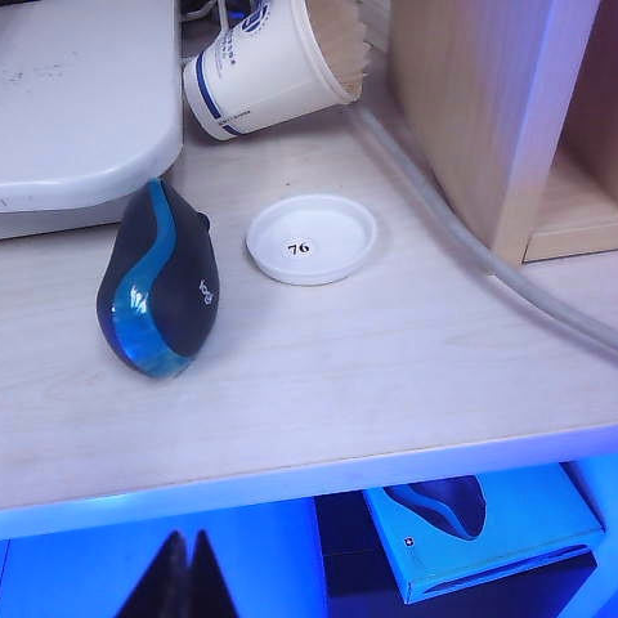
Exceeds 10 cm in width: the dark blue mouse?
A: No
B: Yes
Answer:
A
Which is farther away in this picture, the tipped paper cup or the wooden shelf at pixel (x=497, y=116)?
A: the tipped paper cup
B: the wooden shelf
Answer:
A
